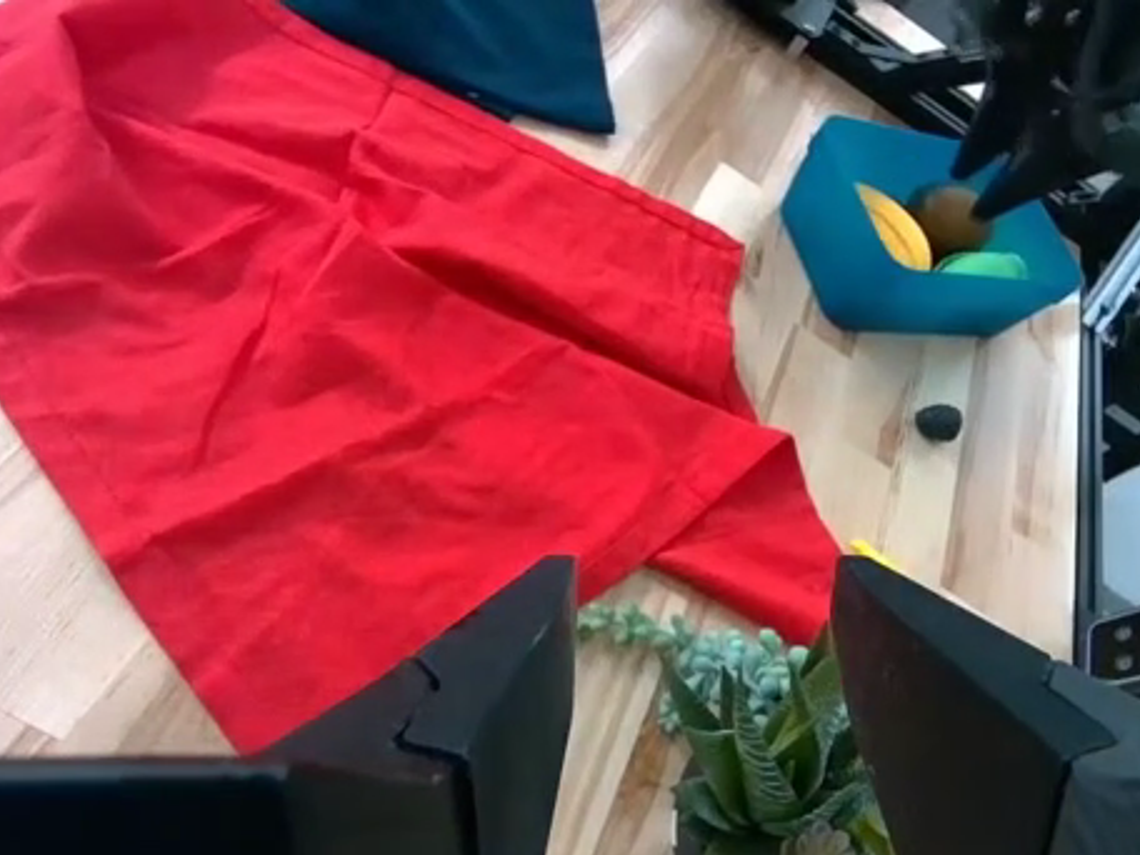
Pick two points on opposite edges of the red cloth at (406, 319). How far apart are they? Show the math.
Physical size ≈ 37.6 cm
Opposite edges: (1, 401), (739, 252)
Size in the image = √((739 − 1)² + (401 − 252)²) = 753 px
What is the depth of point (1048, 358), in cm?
60.7
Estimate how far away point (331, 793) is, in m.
0.039
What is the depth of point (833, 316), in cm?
51.4
